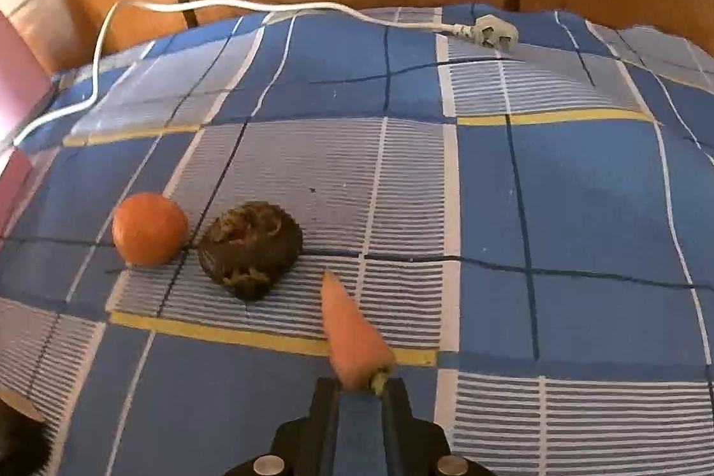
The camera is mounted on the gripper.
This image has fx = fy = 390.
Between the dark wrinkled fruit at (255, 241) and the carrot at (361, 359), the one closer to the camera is the carrot.
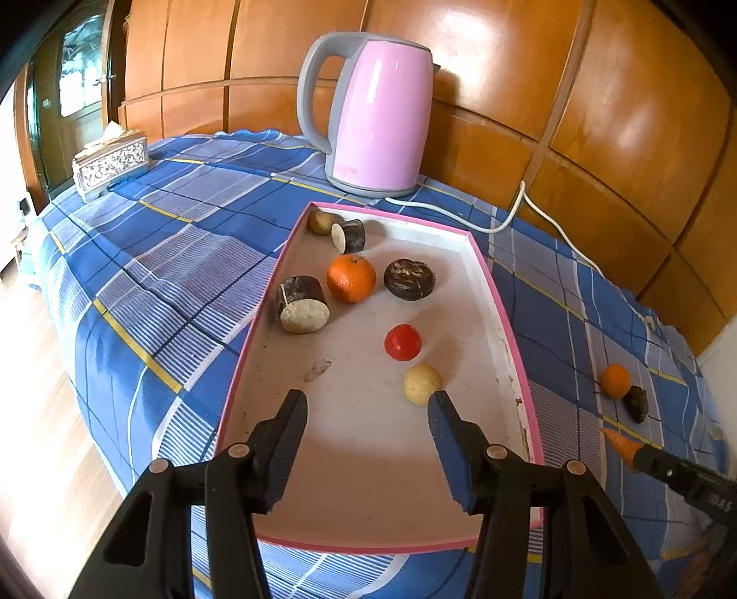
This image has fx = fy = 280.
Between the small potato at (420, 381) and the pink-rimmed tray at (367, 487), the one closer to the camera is the pink-rimmed tray.
